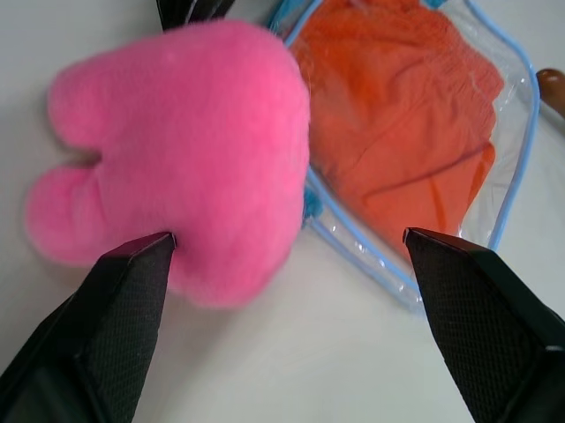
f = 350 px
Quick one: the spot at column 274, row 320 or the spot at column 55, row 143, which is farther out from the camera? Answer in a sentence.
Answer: Checking the spot at column 55, row 143 against the spot at column 274, row 320, the farther from the camera turns out to be the spot at column 274, row 320.
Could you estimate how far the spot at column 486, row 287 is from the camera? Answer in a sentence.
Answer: The spot at column 486, row 287 has a depth from the camera of 6.7 cm.
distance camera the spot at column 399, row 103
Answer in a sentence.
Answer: The picture puts the spot at column 399, row 103 at a depth of 22.1 cm.
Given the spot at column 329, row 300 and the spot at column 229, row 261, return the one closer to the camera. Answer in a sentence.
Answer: Of the spot at column 329, row 300 and the spot at column 229, row 261, the shallower in depth is the spot at column 229, row 261.
